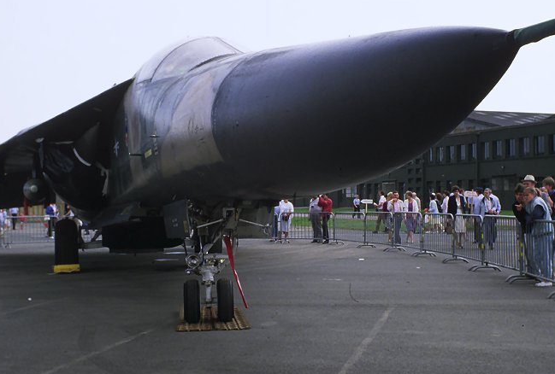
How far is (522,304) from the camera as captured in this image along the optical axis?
8076mm

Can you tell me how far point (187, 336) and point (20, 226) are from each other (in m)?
19.0

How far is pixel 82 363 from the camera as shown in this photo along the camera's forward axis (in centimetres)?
531

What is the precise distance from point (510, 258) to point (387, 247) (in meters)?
6.74

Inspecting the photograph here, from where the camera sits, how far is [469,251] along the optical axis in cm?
1360

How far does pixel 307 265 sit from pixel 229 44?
6.82m

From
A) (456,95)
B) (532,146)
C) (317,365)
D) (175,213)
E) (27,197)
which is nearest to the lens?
(456,95)

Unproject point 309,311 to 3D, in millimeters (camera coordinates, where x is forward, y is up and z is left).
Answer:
(7624, -1415, -370)

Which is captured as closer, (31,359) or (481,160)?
(31,359)

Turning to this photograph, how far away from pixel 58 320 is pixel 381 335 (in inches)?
137

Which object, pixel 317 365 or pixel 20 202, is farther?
pixel 20 202

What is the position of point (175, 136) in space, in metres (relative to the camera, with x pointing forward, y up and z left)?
(5.81, 0.44, 0.88)

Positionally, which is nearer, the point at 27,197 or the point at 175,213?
the point at 175,213

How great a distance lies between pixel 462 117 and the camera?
394 centimetres

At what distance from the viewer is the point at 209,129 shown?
16.9ft

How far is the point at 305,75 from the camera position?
14.0 feet

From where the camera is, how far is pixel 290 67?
447 cm

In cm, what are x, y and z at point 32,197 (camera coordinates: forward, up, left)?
(1081, -17, 393)

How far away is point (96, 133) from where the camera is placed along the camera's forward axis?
9.13m

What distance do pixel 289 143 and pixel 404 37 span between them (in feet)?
3.35

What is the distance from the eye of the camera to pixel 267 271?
39.2 ft

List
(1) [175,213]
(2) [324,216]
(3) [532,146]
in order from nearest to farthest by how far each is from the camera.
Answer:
(1) [175,213]
(2) [324,216]
(3) [532,146]

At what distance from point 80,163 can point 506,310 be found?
19.4 feet
